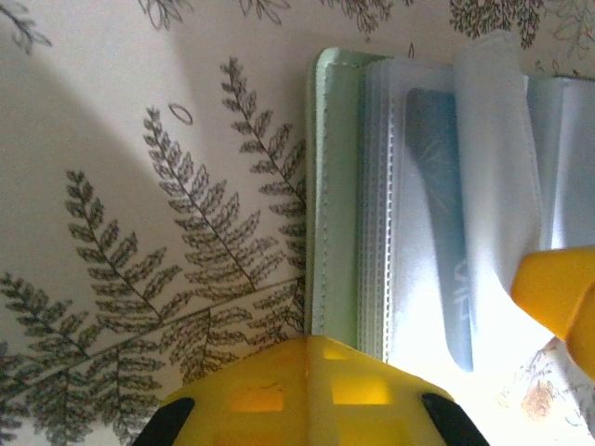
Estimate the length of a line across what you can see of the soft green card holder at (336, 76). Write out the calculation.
Real span ≈ 6.9 cm
Opposite edges: (320, 333), (348, 51)
Span in the image = √((348 − 320)² + (333 − 51)²) = 283 px
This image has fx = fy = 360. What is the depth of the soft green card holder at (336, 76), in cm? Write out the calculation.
Depth = focal length × real span ÷ span in the image = 360 × 6.9 ÷ 283 = 8.8 cm
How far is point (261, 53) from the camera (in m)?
0.079
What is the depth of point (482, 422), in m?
0.146
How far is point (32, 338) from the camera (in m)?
0.065
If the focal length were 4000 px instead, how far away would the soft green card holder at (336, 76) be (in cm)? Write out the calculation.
Depth = focal length × real span ÷ span in the image = 4000 × 6.9 ÷ 283 = 97.5 cm
